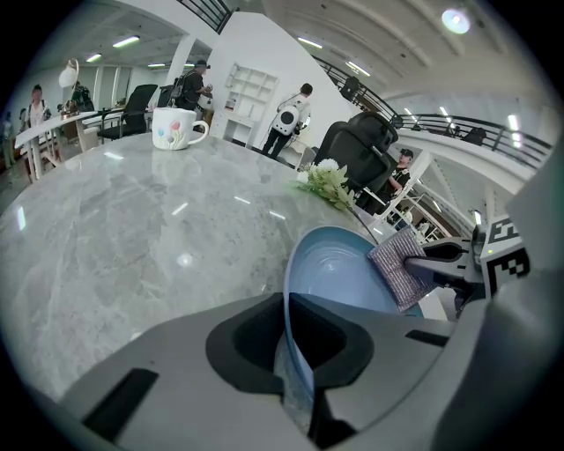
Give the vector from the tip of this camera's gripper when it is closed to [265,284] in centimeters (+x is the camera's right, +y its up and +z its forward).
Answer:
(-2.7, -0.2, 1.7)

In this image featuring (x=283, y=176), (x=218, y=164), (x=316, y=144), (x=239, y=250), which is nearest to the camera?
(x=239, y=250)

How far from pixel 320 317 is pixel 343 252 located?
145 millimetres

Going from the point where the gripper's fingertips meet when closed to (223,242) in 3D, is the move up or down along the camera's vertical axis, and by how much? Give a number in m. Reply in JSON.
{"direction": "up", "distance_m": 0.038}

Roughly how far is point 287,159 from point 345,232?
3.36 metres

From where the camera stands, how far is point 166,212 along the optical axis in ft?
0.41

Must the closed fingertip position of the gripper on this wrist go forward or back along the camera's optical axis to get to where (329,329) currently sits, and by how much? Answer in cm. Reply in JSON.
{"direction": "back", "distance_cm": 4.8}

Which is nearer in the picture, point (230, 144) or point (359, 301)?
point (359, 301)

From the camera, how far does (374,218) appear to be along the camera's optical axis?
0.54 metres

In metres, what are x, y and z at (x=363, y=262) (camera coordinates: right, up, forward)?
(0.133, -0.059, 0.204)

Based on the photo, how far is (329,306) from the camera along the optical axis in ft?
0.27

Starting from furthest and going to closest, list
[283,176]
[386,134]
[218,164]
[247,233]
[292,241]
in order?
[386,134] → [283,176] → [218,164] → [292,241] → [247,233]

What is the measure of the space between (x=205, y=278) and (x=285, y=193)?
0.24 meters

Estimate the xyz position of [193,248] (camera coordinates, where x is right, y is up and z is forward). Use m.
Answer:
(-0.091, -0.020, 0.116)

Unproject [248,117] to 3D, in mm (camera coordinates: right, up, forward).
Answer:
(-837, 2577, 2508)

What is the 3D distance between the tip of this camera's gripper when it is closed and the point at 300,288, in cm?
2.7

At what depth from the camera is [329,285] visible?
15.0 cm

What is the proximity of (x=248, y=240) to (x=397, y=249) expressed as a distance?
24.0 cm

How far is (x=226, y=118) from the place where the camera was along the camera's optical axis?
2421 millimetres

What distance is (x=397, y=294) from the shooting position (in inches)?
6.33

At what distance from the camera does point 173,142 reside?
0.21 m

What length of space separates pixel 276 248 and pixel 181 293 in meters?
0.11

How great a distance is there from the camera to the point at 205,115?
7.232ft

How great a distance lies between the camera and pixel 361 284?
17.4cm

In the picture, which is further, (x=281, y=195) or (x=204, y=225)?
(x=281, y=195)

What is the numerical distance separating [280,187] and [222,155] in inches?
7.19

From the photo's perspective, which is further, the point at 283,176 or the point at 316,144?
the point at 316,144
